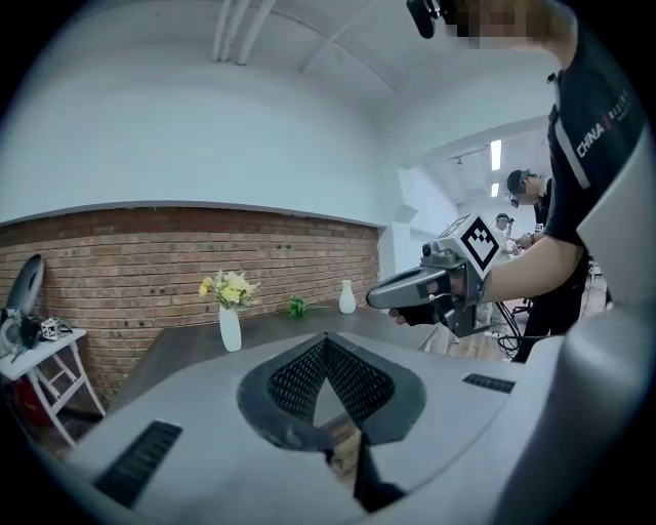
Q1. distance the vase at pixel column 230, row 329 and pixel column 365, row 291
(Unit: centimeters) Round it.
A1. 128cm

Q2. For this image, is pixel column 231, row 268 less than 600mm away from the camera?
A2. No

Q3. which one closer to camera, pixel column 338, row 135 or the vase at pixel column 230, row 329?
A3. The vase at pixel column 230, row 329

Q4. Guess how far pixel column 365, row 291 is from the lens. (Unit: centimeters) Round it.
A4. 154cm

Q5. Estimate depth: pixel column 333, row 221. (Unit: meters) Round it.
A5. 1.32m

